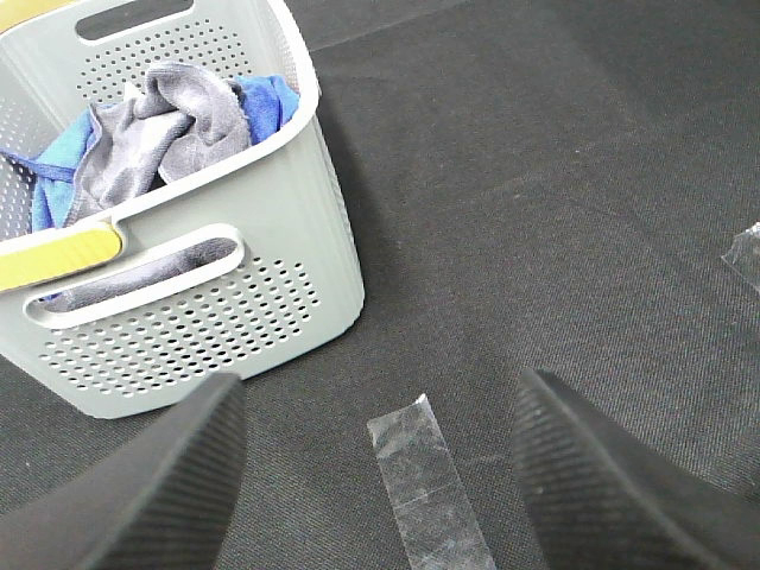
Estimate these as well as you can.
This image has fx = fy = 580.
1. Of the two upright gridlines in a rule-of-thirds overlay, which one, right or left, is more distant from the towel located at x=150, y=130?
right
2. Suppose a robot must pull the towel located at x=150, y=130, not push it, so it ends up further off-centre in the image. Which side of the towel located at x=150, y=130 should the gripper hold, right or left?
left
